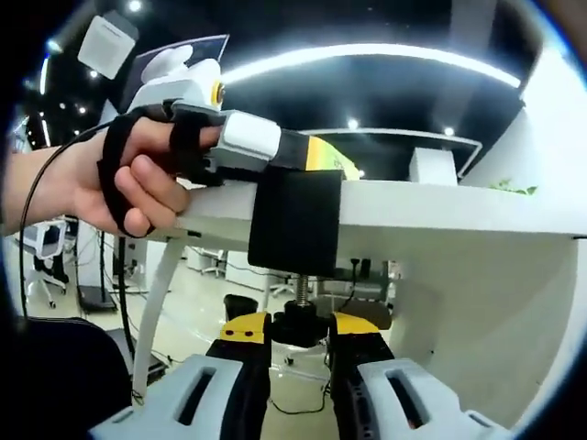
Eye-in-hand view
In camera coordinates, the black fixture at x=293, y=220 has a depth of 9.4cm.
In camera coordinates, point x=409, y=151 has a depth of 328.4cm.
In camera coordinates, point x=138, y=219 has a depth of 9.1cm.
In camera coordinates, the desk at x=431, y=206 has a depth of 8.2cm.
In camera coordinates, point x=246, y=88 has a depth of 241.5cm.
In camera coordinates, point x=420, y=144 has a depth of 299.1cm.
